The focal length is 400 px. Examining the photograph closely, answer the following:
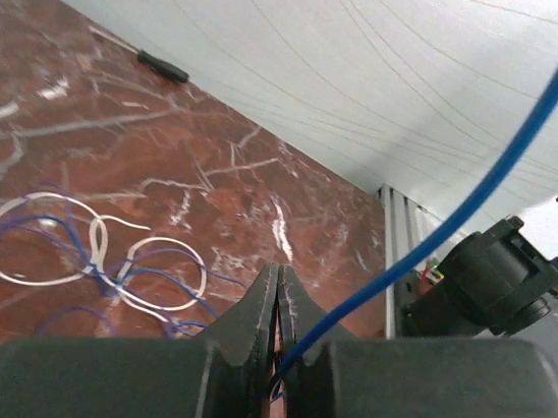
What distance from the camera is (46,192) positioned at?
1.038 ft

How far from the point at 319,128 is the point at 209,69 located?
0.652ft

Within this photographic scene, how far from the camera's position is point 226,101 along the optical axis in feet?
2.163

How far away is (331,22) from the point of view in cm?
56.9

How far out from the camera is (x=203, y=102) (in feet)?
1.845

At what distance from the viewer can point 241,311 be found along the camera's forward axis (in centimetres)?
9.7

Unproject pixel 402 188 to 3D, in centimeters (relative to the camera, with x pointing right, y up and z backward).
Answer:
(21.1, 3.4, -68.0)

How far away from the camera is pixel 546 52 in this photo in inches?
21.16

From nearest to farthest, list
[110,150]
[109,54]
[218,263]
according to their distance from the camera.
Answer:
[218,263]
[110,150]
[109,54]

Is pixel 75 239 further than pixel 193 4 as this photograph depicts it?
No

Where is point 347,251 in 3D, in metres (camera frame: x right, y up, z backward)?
(0.082, -0.051, -0.475)

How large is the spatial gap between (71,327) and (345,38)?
0.510 meters

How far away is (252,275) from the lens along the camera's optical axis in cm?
36.5

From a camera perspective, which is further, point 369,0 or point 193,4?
point 193,4

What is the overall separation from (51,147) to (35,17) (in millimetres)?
252

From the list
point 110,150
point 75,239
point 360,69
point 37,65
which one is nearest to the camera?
point 75,239

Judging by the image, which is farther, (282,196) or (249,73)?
(249,73)

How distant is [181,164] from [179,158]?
0.035 ft

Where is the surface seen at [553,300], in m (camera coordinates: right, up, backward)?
(0.466, -0.156, -0.665)

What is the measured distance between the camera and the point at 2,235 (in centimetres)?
27.1

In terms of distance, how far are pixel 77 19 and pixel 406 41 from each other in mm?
454

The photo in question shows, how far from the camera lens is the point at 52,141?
1.179 feet

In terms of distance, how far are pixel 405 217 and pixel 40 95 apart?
51.2cm
